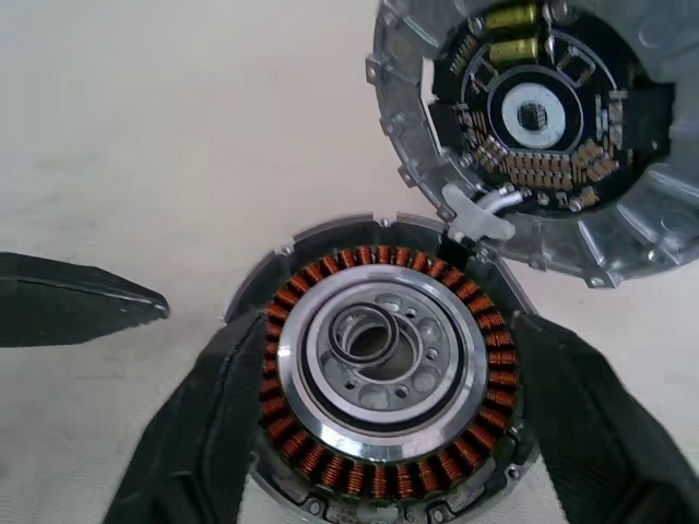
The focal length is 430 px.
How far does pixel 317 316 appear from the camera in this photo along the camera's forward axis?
4.39 inches

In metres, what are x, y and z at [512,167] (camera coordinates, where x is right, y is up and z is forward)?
(0.039, 0.021, 0.098)

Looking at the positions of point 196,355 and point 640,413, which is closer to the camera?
point 640,413

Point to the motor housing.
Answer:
(377, 366)

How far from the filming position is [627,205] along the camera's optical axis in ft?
0.264

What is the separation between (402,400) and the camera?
99 millimetres

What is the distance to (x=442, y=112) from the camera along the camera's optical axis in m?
0.101

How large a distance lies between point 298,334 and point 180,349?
3.9cm

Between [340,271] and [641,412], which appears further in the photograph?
[340,271]

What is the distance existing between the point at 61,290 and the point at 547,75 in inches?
4.42

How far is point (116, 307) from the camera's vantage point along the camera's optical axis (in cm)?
10.3

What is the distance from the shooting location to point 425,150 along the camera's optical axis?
0.109m

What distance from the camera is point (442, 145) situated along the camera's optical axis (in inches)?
4.21

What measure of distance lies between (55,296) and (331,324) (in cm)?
6.5

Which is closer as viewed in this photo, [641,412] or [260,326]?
[641,412]

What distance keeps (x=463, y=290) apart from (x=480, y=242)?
0.014 m

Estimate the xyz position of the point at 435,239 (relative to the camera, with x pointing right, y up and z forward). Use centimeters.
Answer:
(2.6, 0.6, 12.4)

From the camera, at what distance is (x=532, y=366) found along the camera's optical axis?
94 mm
